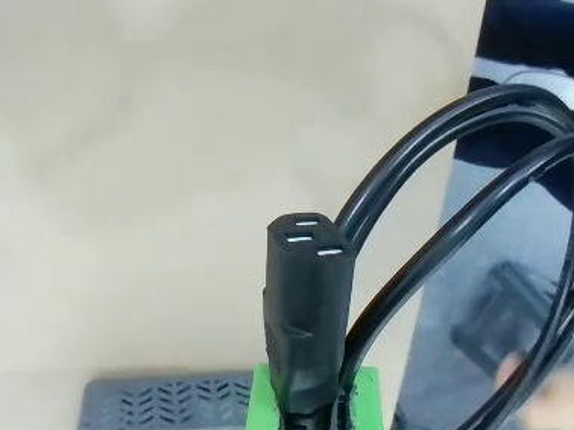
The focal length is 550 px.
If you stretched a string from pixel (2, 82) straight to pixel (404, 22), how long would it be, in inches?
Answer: Around 12 in, point to point.
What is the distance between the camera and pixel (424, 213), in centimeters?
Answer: Around 46 cm.
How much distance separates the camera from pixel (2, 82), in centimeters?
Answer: Roughly 35 cm.
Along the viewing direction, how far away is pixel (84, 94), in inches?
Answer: About 14 in from the camera.
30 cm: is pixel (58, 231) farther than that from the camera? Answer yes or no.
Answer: yes
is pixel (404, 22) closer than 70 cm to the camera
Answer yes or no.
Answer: yes
